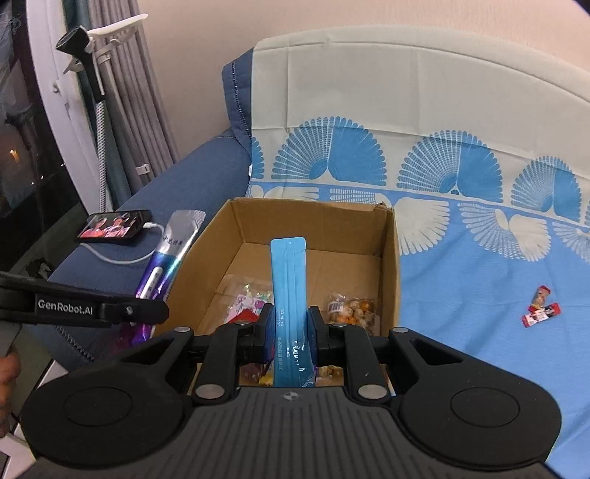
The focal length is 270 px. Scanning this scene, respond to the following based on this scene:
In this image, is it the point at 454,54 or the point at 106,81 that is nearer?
the point at 454,54

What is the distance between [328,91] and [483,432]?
0.664 metres

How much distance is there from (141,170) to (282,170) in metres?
0.499

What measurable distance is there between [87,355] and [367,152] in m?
0.648

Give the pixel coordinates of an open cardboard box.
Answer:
(387, 254)

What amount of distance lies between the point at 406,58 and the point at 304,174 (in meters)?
0.377

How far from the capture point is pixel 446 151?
52.8 centimetres

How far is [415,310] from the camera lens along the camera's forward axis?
0.409 meters

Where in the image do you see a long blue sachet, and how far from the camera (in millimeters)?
[290, 295], 134 millimeters

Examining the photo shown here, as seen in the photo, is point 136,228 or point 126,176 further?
point 126,176

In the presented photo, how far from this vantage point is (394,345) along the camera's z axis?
0.085m

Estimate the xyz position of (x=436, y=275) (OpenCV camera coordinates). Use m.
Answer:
(0.262, 0.051, 0.450)

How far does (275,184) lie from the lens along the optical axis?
657 millimetres

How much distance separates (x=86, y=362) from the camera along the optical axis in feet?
0.893

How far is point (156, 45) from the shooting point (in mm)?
748

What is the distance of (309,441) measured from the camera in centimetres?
4.2

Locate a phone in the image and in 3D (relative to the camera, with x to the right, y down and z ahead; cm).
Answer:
[114, 225], at (-30.0, -3.7, 39.8)

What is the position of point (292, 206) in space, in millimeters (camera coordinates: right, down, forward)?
(1, -69, 462)

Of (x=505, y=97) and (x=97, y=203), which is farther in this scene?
(x=97, y=203)

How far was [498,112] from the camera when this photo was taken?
44.8 cm

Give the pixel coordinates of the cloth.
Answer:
[479, 295]
